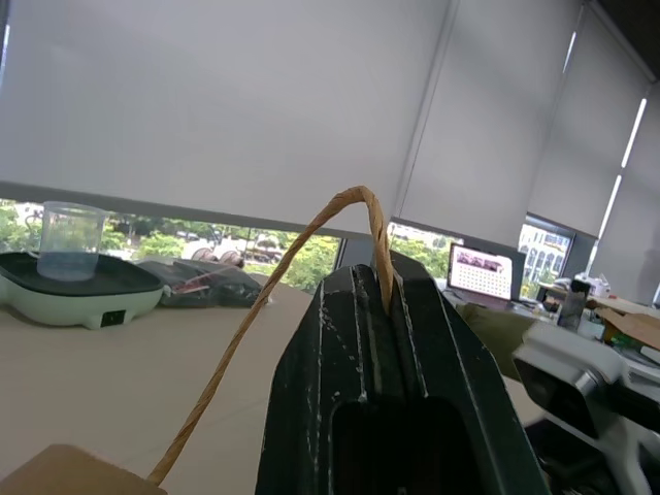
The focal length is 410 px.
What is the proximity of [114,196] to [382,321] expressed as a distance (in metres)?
0.806

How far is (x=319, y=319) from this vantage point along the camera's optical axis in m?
0.068

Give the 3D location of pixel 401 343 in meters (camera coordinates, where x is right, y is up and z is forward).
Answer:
(0.011, -0.015, 0.064)

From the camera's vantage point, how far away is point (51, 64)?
0.627 metres

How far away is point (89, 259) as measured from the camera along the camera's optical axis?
21.04 inches

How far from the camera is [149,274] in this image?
22.97 inches

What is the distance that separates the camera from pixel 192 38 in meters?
0.790

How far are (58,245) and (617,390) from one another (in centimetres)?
57.3

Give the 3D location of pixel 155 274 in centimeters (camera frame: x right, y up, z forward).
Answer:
(-25.2, -4.1, 59.4)

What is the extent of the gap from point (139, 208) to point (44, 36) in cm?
30.7

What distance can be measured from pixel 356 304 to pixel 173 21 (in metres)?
0.857

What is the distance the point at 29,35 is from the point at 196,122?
11.69 inches

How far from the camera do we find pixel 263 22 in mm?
897

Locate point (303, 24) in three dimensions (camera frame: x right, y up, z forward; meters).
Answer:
(-0.059, 0.533, 0.975)

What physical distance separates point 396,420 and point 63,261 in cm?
56.8

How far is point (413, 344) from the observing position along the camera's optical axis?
62mm

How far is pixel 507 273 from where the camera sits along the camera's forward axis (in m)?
1.574

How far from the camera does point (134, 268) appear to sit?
59.7cm
